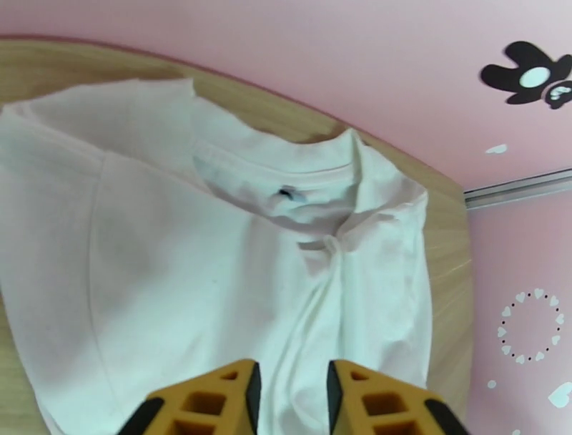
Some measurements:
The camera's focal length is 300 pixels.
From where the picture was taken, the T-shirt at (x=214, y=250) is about 15 cm away.
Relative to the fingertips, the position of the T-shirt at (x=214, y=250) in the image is higher.
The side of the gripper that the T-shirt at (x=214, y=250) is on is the left.
